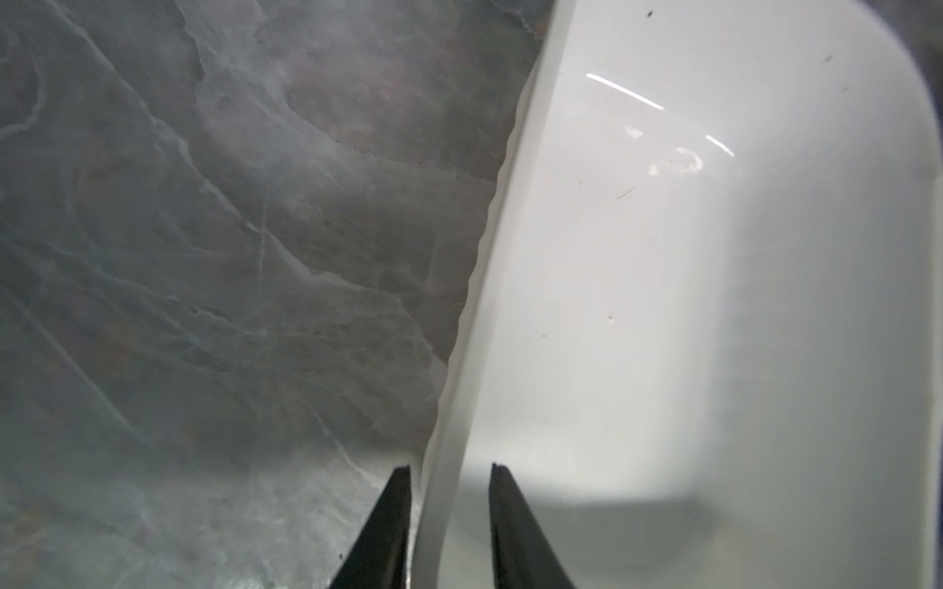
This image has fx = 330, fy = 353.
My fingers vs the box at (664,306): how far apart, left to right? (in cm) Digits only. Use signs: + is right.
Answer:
10.1
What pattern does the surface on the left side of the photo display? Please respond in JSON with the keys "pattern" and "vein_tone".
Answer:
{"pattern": "marble-like veining", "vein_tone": "light"}
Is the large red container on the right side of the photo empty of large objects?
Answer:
The container is white rather than red, and it holds no large objects, only a few tiny specks.
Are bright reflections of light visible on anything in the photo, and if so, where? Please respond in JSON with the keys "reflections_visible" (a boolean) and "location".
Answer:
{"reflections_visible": true, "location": "on the glossy interior of the container, toward the top of the photo"}
